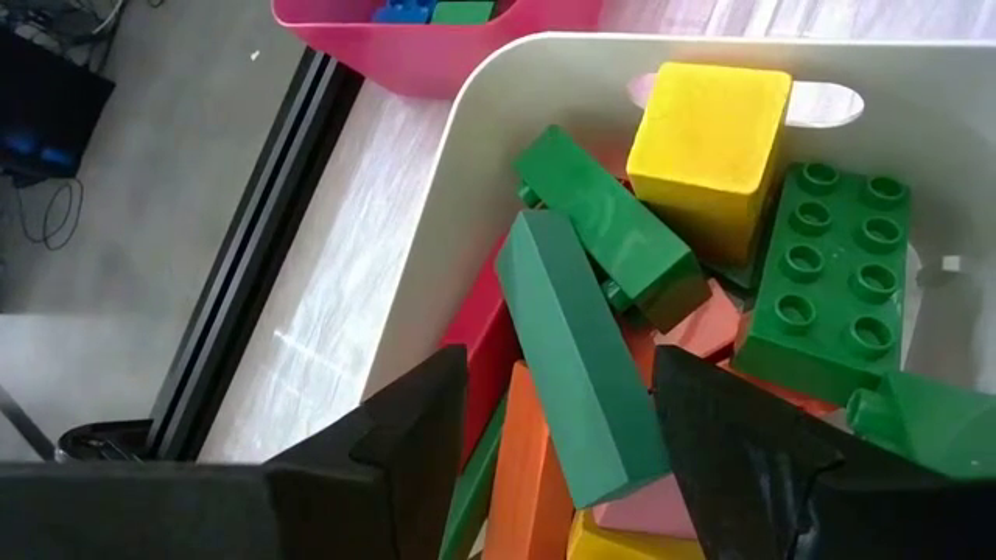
If I drew a straight line from the yellow cube @ <701, 165> to the studded green brick @ <820, 335>, how long would it be in centimeters?
4.9 cm.

What is the longest measurement of the long green block @ <585, 378> in centimeters?
7.4 cm.

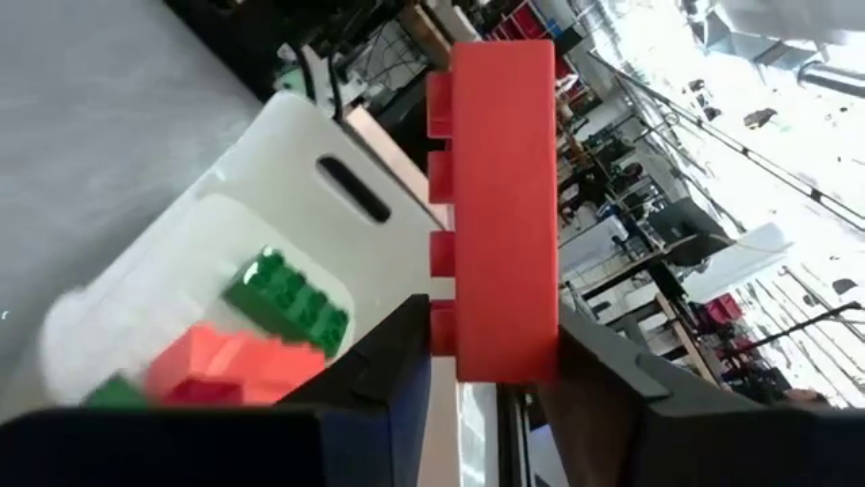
If I drew a straight line from the green block @ <289, 309> to the red studded plastic brick @ <491, 102>, how long would it be in centimeters?
18.0 cm.

What is the longest measurement of the green block @ <289, 309> in centimeters?
6.5 cm.

